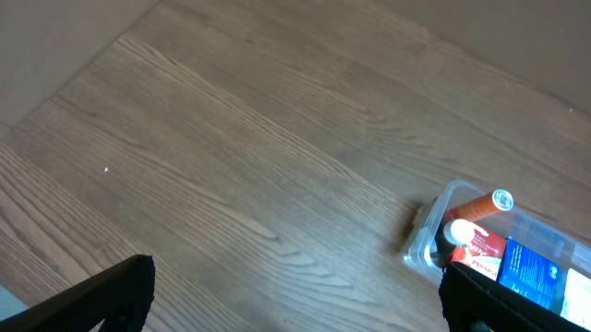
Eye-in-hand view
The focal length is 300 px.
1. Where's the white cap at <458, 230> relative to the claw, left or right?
Right for the white cap at <458, 230>.
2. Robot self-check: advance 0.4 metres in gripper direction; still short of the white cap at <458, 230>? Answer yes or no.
No
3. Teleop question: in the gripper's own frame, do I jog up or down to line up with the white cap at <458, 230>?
Move down.
